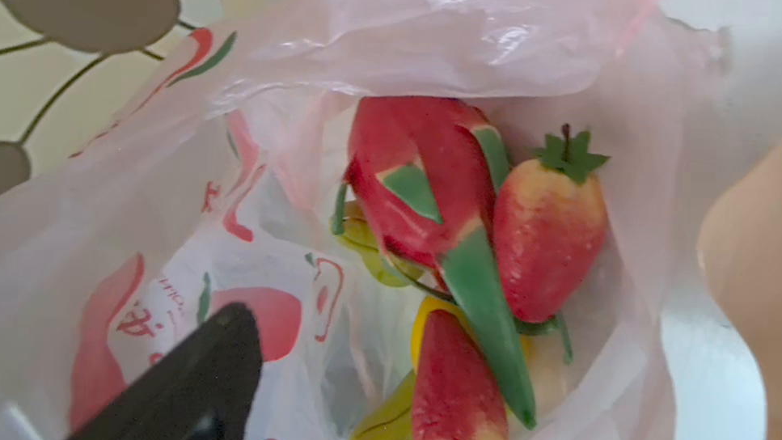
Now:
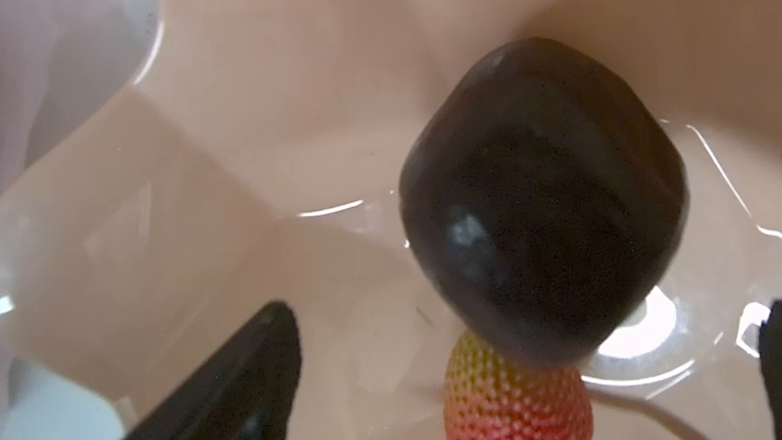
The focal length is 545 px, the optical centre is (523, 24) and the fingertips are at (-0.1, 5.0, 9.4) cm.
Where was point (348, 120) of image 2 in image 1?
out of view
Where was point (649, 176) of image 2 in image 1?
out of view
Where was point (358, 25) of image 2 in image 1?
out of view
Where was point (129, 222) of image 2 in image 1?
[772, 239]
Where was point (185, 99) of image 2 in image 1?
out of view
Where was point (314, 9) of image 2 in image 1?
out of view
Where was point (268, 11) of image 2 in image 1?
out of view
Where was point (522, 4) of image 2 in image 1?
out of view
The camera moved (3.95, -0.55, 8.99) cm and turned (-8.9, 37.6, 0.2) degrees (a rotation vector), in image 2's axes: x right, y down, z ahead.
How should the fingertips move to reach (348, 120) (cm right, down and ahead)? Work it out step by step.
Same point in image 1: out of view, so can't triangulate
Estimated depth ≈ 14.1 cm
Right of the camera ≈ -4.5 cm
Down from the camera ≈ 2.3 cm
From the fingertips = (right, down, depth) - fingertips = (-4.5, 2.3, 14.1) - (-0.1, 5.0, 9.4) = (-4.4, -2.7, 4.7) cm
Would the fingertips close on that exact spot? no
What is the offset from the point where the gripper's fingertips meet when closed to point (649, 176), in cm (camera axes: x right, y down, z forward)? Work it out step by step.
Same point in image 1: out of view, so can't triangulate
Estimated depth ≈ 10.8 cm
Right of the camera ≈ 2.5 cm
Down from the camera ≈ 2.8 cm
From the fingertips = (right, down, depth) - fingertips = (2.5, 2.8, 10.8) - (-0.1, 5.0, 9.4) = (2.6, -2.2, 1.4) cm
Would the fingertips close on that exact spot? no
